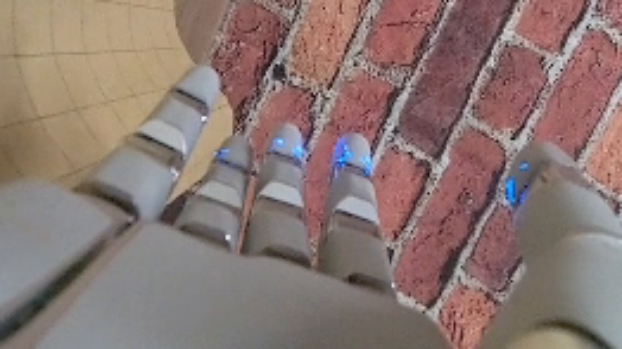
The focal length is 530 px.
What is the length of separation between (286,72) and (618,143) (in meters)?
0.364

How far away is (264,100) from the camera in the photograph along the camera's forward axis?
0.558 meters

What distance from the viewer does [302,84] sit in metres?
0.554

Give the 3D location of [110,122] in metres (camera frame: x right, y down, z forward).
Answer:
(-0.096, -0.024, 0.258)

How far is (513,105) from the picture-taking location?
54.8 cm

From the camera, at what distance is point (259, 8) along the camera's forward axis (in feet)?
1.775

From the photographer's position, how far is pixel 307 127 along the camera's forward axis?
56.1 cm

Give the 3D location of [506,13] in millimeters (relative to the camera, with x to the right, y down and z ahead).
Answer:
(205, -157, 532)

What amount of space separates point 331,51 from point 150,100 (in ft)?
0.933

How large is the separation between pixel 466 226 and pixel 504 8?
0.219 meters

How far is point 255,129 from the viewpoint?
1.844 ft

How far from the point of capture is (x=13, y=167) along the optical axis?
197 mm

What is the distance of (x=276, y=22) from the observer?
0.543m

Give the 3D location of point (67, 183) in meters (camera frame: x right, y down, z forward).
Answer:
(-0.095, 0.003, 0.214)

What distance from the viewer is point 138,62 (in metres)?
0.305
